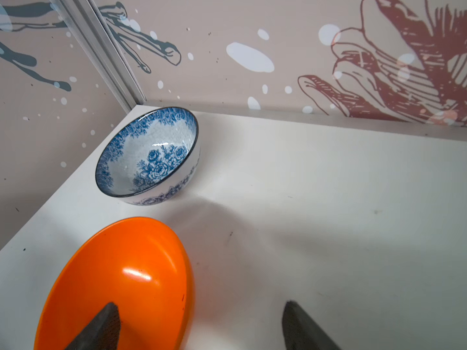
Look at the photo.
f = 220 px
> The gripper won't move. Which way, right or left in this image, does the orange bowl at pixel (126, 282) have to travel to get in line with it?
1) left
2) right
2
> From the camera's view, does the gripper sit left or right of the floral bowl at pixel (149, 157)?
1) right
2) left
1
> Tell me if the orange bowl at pixel (126, 282) is up or down from the floral bowl at pixel (149, 157) in this photo.
1) up
2) down
2
> Would carrying the orange bowl at pixel (126, 282) to the floral bowl at pixel (149, 157) move it farther from the camera or closer to the camera?
1) closer
2) farther
2
